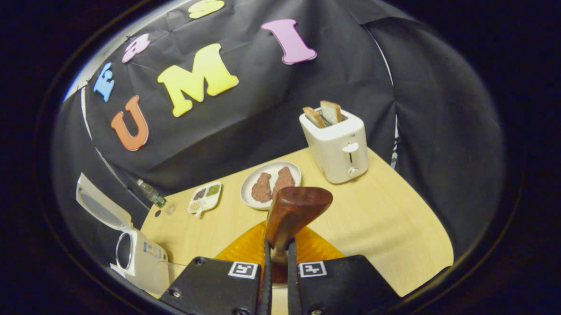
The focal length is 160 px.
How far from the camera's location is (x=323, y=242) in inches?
3.80

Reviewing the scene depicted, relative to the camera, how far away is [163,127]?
22.92 inches

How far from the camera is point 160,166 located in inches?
25.63

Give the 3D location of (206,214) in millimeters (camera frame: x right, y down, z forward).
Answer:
(-255, 223, 445)

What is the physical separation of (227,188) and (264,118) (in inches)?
14.41

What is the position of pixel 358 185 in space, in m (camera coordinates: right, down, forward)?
(0.197, 0.079, 0.338)

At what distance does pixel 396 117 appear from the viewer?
2.151 ft

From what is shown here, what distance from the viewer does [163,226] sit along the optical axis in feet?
1.46

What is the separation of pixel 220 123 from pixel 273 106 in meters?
0.25

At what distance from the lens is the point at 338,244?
0.761 ft

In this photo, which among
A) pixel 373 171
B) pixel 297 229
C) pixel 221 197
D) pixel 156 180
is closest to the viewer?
pixel 297 229

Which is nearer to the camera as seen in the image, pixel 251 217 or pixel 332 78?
pixel 251 217

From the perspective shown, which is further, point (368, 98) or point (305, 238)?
point (368, 98)

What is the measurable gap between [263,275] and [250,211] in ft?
1.19

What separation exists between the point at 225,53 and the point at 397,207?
84.4cm

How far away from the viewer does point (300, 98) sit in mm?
614

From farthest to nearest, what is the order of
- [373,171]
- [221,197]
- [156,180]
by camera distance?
[156,180] → [221,197] → [373,171]

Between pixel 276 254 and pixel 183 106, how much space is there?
743 mm

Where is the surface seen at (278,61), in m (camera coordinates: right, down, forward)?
(-0.003, -0.459, 0.520)

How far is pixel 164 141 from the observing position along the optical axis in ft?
2.01

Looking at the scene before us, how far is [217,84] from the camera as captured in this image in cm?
55.2

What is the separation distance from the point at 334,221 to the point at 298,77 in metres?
0.61

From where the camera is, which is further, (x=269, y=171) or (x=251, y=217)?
(x=269, y=171)
